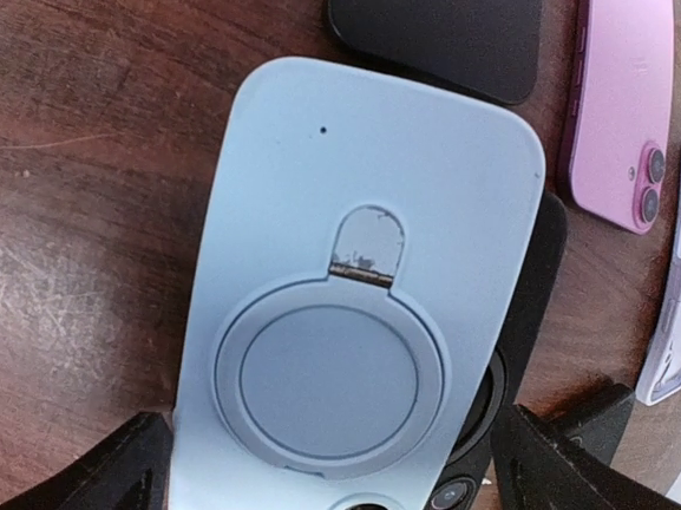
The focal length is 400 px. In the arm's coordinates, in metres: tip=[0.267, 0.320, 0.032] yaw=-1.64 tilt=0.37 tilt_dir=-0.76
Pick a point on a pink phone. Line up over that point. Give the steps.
Pink phone: at (614, 149)
Spot straight below the gripper: (330, 438)
Error right in the picture ~ 0.119 m
Error up in the picture ~ 0.075 m
Picture right, in the arm's axes = (cos(yaw), sin(yaw)) = (cos(-1.64), sin(-1.64)) = (-0.069, -0.998)
Picture up, in the arm's axes = (-sin(yaw), cos(yaw)) = (0.998, -0.069)
Move = error right * picture right + error up * picture up = 0.119 * (-0.069, -0.998) + 0.075 * (0.998, -0.069) = (0.067, -0.124) m
New position = tip + move = (0.267, 0.320) + (0.067, -0.124) = (0.334, 0.196) m
Length of the move = sqrt(0.067**2 + (-0.124)**2) = 0.141 m
Lined up before the move (within 0.02 m)? 0.141 >= 0.02, so no
